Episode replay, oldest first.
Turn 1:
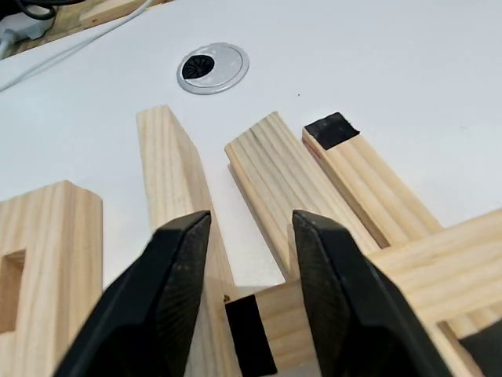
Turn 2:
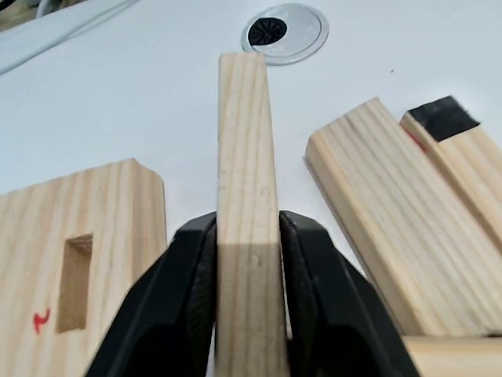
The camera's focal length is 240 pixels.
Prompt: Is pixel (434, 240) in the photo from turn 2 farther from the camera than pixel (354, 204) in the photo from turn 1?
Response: No.

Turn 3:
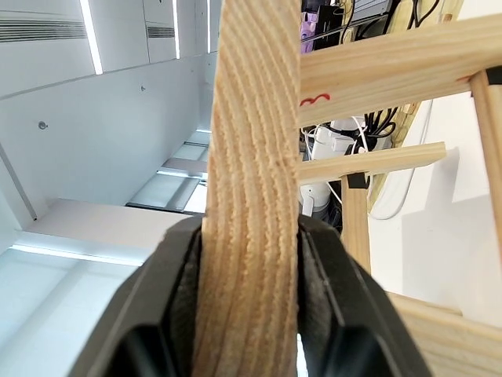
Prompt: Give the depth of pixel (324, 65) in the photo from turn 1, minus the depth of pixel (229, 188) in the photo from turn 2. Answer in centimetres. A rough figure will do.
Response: 8 cm.

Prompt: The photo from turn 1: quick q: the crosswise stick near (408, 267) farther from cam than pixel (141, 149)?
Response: No.

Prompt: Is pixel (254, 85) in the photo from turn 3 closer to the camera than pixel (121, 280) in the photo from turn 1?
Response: No.

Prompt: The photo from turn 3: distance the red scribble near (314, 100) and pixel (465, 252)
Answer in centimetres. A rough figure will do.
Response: Roughly 25 cm.

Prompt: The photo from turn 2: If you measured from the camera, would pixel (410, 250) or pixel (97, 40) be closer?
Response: Pixel (410, 250).

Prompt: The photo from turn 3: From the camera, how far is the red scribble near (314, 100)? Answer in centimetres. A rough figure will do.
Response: Roughly 12 cm.

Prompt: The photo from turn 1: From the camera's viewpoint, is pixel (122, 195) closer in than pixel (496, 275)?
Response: No.

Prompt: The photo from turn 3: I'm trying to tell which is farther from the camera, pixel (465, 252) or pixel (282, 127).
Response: Pixel (465, 252).

